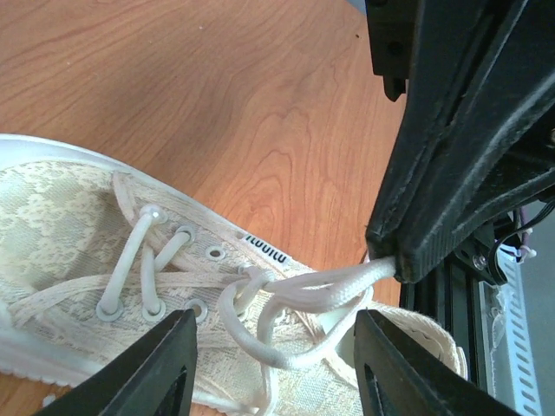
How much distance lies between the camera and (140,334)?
0.122m

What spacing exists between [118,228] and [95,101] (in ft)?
0.350

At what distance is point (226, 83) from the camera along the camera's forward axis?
28.4cm

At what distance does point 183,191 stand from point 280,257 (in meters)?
0.091

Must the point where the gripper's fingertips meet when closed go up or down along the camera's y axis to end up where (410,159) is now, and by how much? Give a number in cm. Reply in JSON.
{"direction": "up", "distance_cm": 4.5}

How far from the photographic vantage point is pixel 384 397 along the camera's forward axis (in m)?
0.079

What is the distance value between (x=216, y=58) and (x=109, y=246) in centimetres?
20.6

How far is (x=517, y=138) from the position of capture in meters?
0.073

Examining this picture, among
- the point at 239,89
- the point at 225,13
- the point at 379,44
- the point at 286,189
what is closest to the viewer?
the point at 379,44

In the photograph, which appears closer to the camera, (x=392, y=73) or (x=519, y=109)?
(x=519, y=109)

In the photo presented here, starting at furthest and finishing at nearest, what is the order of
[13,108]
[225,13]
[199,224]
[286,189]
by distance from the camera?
1. [225,13]
2. [286,189]
3. [13,108]
4. [199,224]

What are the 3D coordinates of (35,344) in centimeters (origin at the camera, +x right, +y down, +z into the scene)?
(-8.0, 4.5, 11.2)

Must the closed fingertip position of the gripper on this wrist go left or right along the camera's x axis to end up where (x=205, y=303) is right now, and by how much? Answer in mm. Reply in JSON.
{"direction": "left", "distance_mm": 28}

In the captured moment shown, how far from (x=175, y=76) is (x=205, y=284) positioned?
187 mm

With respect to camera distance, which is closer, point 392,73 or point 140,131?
point 392,73

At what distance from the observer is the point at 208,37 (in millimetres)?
299

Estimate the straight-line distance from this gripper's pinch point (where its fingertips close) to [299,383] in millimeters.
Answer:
50

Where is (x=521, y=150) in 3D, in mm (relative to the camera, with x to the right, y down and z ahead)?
(75, -18, 102)

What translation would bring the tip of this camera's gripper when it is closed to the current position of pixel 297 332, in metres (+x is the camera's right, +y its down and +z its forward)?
(0.009, 0.015, 0.041)

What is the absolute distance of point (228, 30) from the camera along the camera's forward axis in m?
0.319

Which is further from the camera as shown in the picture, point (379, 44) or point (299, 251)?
point (299, 251)

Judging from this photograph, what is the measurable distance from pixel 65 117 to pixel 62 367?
5.78 inches

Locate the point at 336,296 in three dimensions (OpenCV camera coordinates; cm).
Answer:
(1.3, 1.9, 7.4)

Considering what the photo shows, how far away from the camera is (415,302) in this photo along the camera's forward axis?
0.289 m

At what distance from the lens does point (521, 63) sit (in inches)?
2.76

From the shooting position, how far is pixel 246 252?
0.510ft

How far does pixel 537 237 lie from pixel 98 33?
0.543 meters
